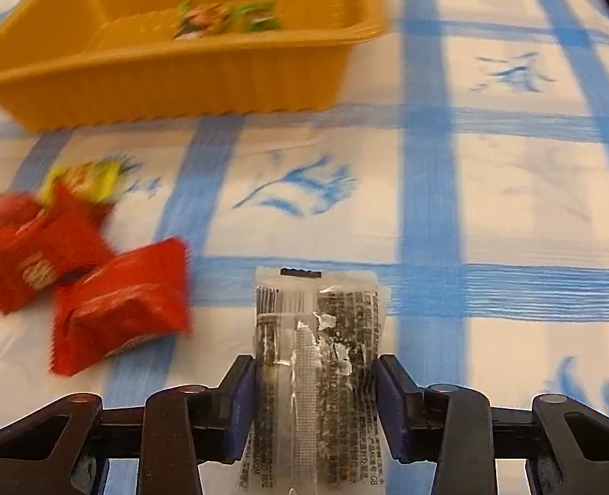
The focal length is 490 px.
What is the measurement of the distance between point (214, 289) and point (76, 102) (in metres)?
0.16

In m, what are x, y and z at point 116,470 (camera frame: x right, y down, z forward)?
(-0.069, 0.081, 0.161)

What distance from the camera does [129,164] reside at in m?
0.28

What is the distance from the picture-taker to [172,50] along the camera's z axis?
22.8cm

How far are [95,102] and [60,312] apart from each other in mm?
144

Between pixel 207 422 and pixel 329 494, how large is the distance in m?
0.06

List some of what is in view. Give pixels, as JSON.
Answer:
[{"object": "clear packet", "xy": [318, 387]}]

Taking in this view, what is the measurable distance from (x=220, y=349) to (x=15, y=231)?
0.12 meters

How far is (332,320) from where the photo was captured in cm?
14.4

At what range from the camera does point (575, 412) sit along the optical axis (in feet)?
0.26

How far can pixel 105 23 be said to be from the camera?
15.85 inches

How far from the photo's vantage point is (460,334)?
0.19 m

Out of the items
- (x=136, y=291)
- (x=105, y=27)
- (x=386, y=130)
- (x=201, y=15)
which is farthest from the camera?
(x=105, y=27)

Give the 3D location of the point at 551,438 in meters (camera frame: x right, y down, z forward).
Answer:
(0.040, 0.031, 0.071)

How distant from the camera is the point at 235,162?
0.27 metres

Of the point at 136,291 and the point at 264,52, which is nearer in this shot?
the point at 136,291

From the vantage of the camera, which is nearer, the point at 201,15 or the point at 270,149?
the point at 270,149

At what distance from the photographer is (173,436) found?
7.6cm
